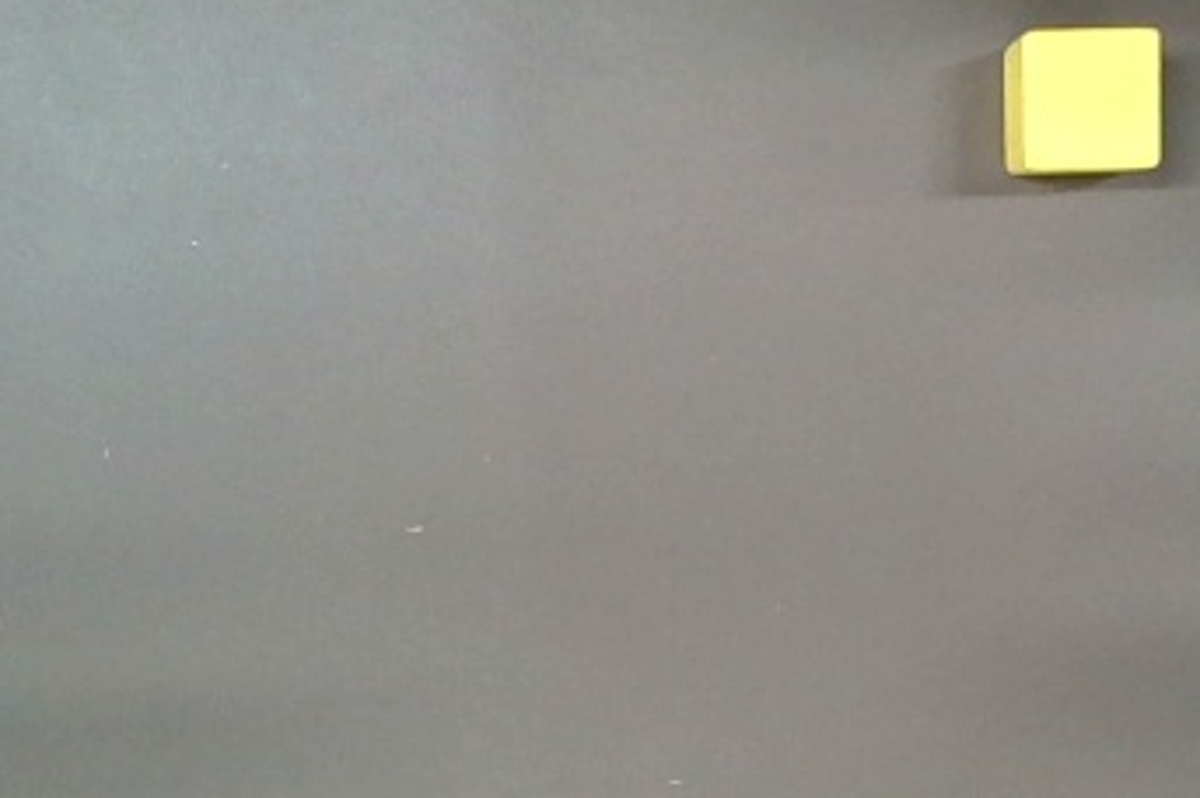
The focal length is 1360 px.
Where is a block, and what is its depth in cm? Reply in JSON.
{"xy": [1082, 103], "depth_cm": 48.3}
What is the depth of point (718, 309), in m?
0.547
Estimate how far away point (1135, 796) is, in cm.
57.7
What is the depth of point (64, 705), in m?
0.573
